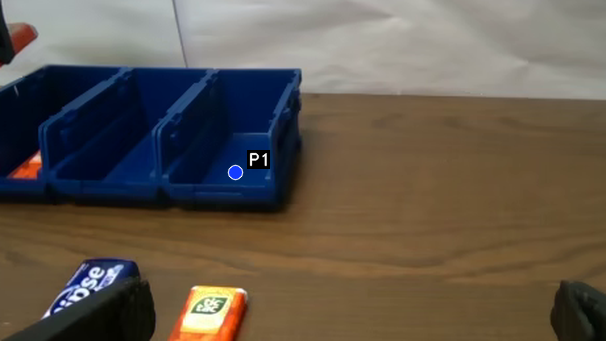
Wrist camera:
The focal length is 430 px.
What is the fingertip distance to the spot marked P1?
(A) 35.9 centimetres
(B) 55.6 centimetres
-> (A) 35.9 centimetres
